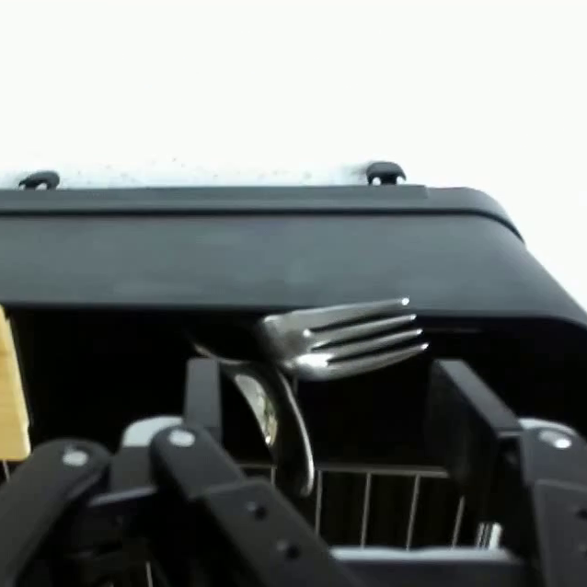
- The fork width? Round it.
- The fork: about 2 cm.
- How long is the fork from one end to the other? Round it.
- Estimated 5 cm.
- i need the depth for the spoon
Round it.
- Looks like 23 cm.
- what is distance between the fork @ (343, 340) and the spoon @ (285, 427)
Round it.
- Somewhere around 4 cm.
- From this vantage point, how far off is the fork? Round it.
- The fork sits about 21 cm away.
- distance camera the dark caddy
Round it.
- Roughly 25 cm.
